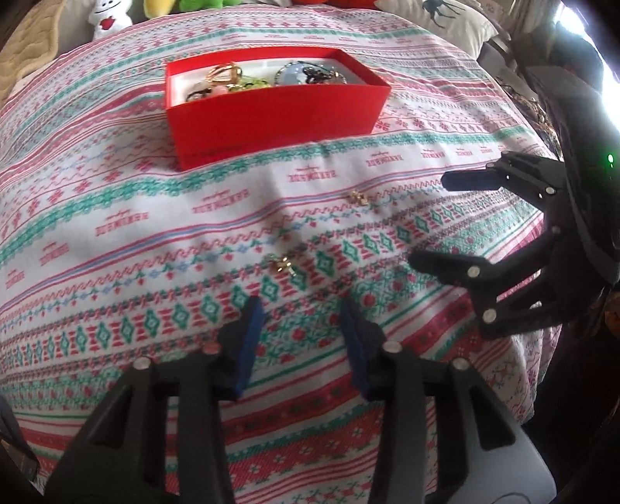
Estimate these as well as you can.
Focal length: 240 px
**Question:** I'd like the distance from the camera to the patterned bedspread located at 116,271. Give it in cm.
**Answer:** Approximately 11.1cm.

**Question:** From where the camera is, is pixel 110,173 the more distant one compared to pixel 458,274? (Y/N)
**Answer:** Y

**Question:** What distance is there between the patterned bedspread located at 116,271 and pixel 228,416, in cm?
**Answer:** Straight line: 10.3cm.

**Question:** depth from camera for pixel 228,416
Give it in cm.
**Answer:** Maybe 8.7cm.

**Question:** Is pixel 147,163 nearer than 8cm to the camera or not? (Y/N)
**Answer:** N

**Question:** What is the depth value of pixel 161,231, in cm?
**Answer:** Its depth is about 12.5cm.

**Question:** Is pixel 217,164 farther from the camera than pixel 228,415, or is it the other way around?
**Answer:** That's pixel 217,164.

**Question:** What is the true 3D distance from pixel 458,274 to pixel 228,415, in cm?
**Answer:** Around 13.8cm, point to point.

